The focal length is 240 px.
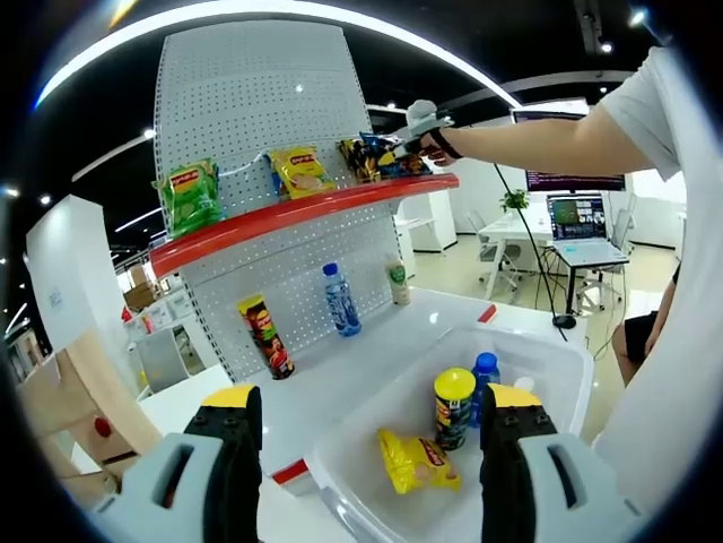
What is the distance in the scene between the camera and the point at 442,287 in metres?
2.999

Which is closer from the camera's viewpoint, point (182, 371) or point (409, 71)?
point (182, 371)

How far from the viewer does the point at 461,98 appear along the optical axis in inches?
124.41

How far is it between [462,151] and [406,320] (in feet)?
1.566

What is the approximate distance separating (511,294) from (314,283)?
94.66 inches

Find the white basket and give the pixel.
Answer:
[565,368]

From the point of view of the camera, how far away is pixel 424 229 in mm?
4390

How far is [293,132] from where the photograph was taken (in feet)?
1.934

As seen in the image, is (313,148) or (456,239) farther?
(456,239)

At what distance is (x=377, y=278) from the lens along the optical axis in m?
0.815

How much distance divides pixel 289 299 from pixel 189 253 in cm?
40.2

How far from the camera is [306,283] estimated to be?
26.38 inches

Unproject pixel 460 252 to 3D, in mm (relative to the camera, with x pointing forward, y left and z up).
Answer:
(4130, -1656, 401)

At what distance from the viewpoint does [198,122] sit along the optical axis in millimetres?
418

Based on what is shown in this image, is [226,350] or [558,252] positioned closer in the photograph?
[226,350]

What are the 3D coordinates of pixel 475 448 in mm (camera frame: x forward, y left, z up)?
(374, -226, -373)

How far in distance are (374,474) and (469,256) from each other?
156.89 inches

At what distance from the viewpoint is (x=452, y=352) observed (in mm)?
443
